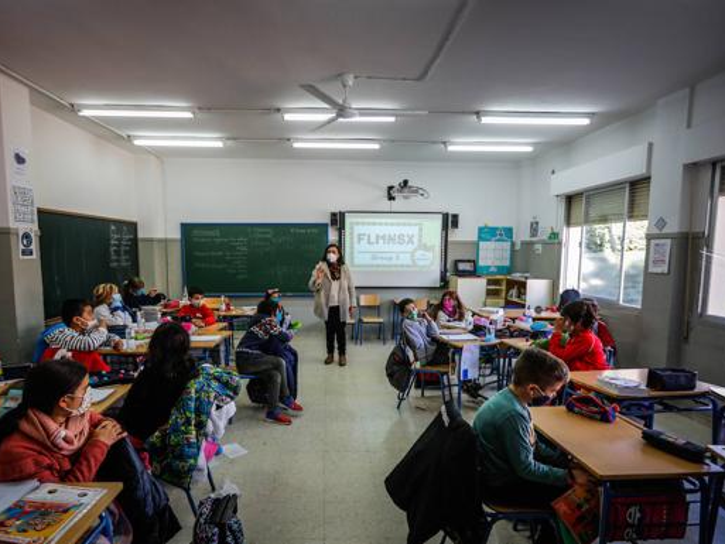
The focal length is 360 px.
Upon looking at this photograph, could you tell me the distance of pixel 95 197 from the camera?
518 centimetres

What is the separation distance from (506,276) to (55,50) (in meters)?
7.19

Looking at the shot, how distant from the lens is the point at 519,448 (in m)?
1.72

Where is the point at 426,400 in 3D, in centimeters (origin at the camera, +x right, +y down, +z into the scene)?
(69, 143, 409)

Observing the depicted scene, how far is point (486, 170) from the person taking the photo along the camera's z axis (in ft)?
24.4

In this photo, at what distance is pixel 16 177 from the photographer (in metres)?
3.48

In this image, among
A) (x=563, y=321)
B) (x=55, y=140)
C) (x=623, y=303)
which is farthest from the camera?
(x=623, y=303)

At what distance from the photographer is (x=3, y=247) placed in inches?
133

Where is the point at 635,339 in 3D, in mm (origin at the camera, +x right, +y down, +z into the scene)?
(3461, 868, 4891)

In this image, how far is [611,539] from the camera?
64.8 inches

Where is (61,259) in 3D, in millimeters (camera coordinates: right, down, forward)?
(-3833, -162, 4318)

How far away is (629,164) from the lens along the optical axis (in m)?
4.77

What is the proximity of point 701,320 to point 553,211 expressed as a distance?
9.53ft

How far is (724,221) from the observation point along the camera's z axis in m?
3.96

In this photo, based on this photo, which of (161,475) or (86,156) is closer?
(161,475)

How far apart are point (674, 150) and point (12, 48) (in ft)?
21.6

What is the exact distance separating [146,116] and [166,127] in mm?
544

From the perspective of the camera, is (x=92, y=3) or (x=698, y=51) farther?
(x=698, y=51)

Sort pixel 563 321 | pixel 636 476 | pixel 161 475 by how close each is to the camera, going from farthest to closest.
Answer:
pixel 563 321, pixel 161 475, pixel 636 476

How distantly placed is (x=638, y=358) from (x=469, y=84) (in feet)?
12.6

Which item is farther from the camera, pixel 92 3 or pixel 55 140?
pixel 55 140

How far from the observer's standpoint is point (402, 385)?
3686mm

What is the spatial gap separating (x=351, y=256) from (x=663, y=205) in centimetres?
462
